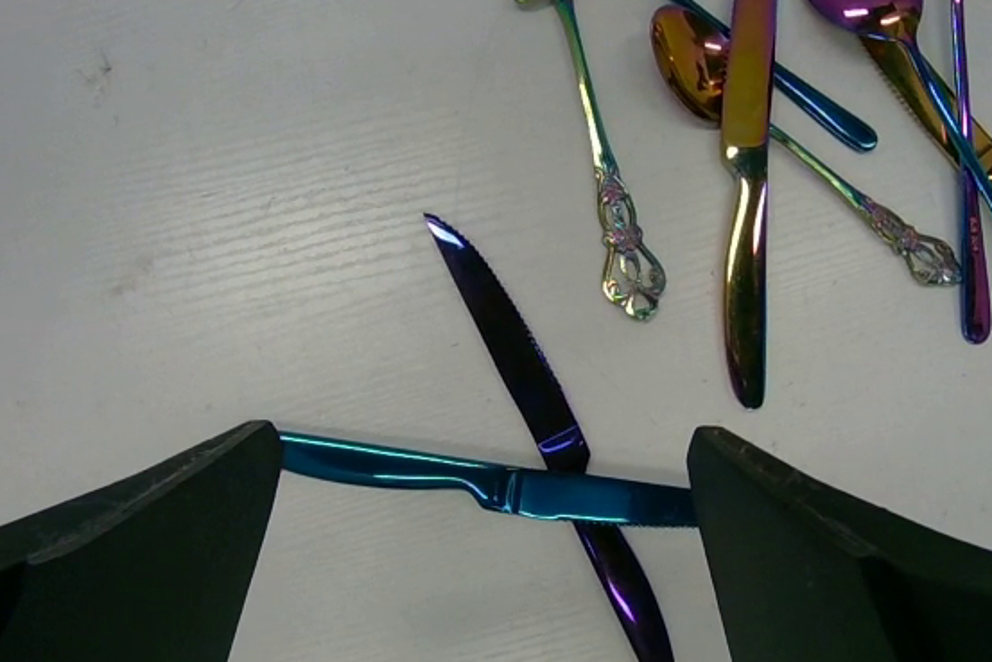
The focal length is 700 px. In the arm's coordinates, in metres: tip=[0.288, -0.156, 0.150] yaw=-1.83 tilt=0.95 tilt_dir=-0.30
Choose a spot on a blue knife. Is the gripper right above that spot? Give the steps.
Blue knife: at (481, 488)
Going straight down, the gripper lands at: (478, 421)
Gap right in the image ≈ 0.002 m
Gap up in the image ≈ -0.027 m
Image right, in the arm's axes = (cos(yaw), sin(yaw)) = (cos(-1.83), sin(-1.83)) = (-0.256, -0.967)
Image up, in the arm's axes = (-sin(yaw), cos(yaw)) = (0.967, -0.256)
Move = gap right × image right + gap up × image up = 0.002 × (-0.256, -0.967) + (-0.027) × (0.967, -0.256) = (-0.027, 0.005) m
Target = tip + move = (0.288, -0.156) + (-0.027, 0.005) = (0.261, -0.151) m
Length of the move = √((-0.027)² + 0.005²) = 0.027 m
Lined up (within 0.02 m)? 0.027 ≥ 0.02, so no
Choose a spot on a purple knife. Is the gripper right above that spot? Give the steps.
Purple knife: at (526, 366)
Going straight down, the gripper lands at: (478, 421)
Gap right in the image ≈ 0.019 m
Gap up in the image ≈ 0.022 m
Image right, in the arm's axes = (cos(yaw), sin(yaw)) = (cos(-1.83), sin(-1.83)) = (-0.256, -0.967)
Image up, in the arm's axes = (-sin(yaw), cos(yaw)) = (0.967, -0.256)
Move = gap right × image right + gap up × image up = 0.019 × (-0.256, -0.967) + 0.022 × (0.967, -0.256) = (0.016, -0.024) m
Target = tip + move = (0.288, -0.156) + (0.016, -0.024) = (0.304, -0.180) m
Length of the move = √(0.016² + (-0.024)²) = 0.029 m
Lined up (within 0.02 m)? 0.029 ≥ 0.02, so no
